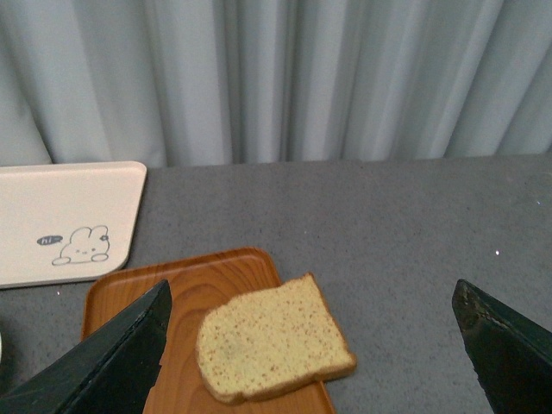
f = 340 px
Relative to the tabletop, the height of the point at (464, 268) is 0 cm.
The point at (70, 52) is 21 cm above the tabletop.
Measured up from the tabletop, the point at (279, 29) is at 24 cm.
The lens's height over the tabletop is 34 cm.
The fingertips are 26 cm off the tabletop.
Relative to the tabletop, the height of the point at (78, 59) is 20 cm.
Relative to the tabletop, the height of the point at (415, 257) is 0 cm.
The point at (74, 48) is 21 cm above the tabletop.
